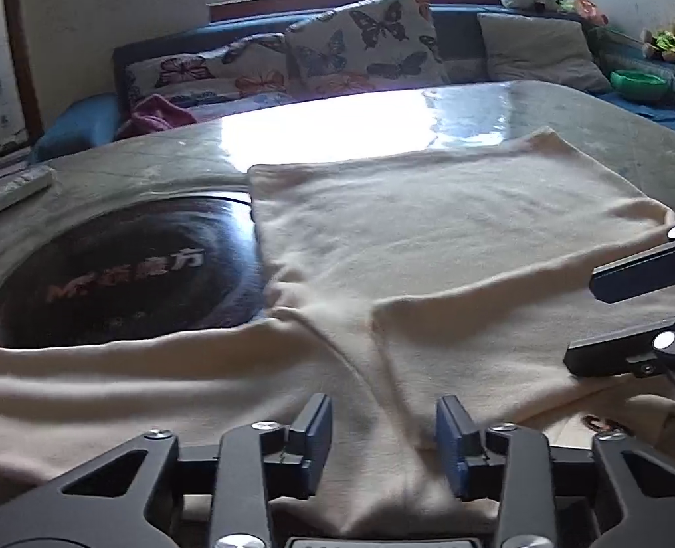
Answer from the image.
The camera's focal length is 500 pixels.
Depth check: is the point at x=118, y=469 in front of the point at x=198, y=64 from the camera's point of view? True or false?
True.
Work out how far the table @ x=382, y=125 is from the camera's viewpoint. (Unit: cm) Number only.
51.2
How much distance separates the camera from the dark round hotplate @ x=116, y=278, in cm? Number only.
30.3
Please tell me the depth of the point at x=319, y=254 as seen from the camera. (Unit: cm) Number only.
29.5
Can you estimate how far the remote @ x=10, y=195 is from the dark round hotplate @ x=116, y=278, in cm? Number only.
25.5
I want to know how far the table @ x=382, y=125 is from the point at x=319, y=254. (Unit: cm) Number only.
26.9
